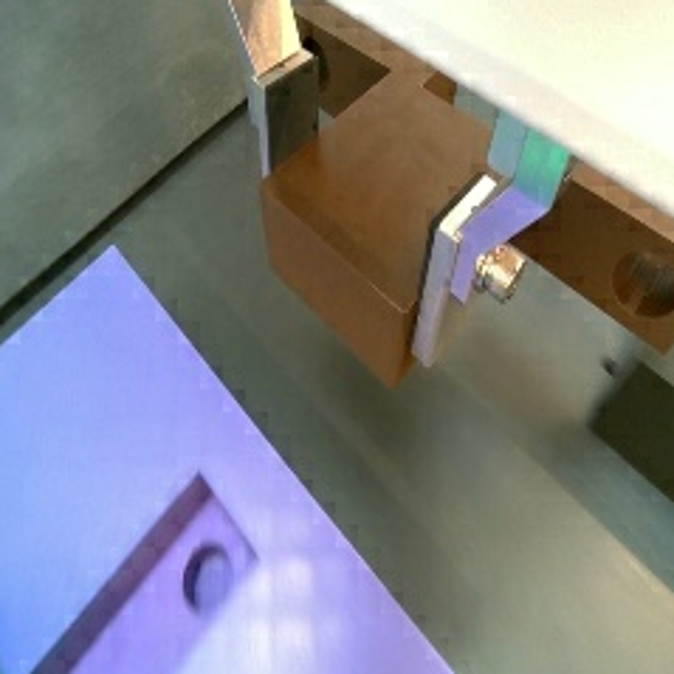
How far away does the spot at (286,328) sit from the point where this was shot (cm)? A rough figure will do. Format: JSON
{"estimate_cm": 25}
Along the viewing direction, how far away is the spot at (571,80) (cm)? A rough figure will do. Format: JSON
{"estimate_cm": 6}
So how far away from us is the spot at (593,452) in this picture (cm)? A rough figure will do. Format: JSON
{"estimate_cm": 21}
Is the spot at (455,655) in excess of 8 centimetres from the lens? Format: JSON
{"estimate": true}
